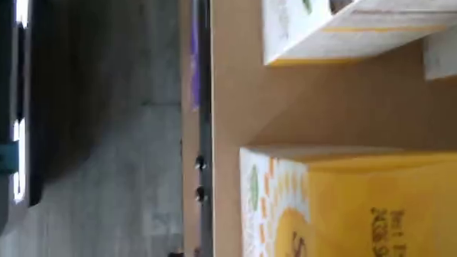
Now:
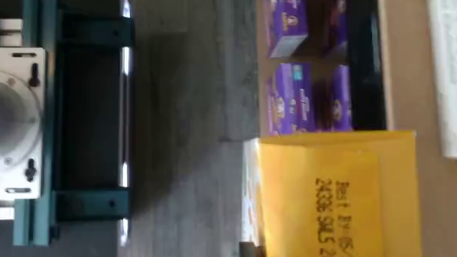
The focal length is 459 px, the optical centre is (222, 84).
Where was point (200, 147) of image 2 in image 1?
[122, 111]
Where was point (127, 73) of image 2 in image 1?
[24, 26]
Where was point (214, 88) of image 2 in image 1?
[137, 51]
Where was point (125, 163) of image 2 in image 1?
[23, 118]
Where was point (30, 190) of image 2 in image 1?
out of view
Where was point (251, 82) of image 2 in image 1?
[176, 45]
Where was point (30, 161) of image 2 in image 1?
out of view
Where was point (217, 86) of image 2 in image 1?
[140, 49]
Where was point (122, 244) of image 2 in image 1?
[17, 202]
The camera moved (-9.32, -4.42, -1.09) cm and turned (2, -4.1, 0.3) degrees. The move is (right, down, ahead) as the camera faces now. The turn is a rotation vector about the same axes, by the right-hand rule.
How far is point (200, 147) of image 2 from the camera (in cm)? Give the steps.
Match in image 1: (122, 111)
Lens distortion: small
Without the rotation = (122, 111) rotated by (-2, 4.1, -0.3) degrees = (156, 127)
Shift in x = 156 - 200 = -44 px
Pixels from centre = 156 - 222 = -66 px
Depth = (focal length * move right - pixels from centre * move ahead) / shift = (459 * (-9.32) - (-66) * (-1.09)) / (-44) = (-4277.88 - 71.94) / (-44) = -4349.82 / (-44) = 98.9 cm
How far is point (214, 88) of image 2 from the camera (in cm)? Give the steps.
Match in image 1: (137, 51)
Lens distortion: small
Without the rotation = (137, 51) rotated by (-2, 4.1, -0.3) degrees = (171, 68)
Shift in x = 171 - 214 = -43 px
Pixels from centre = 171 - 222 = -51 px
Depth = (focal length * move right - pixels from centre * move ahead) / shift = (459 * (-9.32) - (-51) * (-1.09)) / (-43) = (-4277.88 - 55.59) / (-43) = -4333.47 / (-43) = 100.8 cm
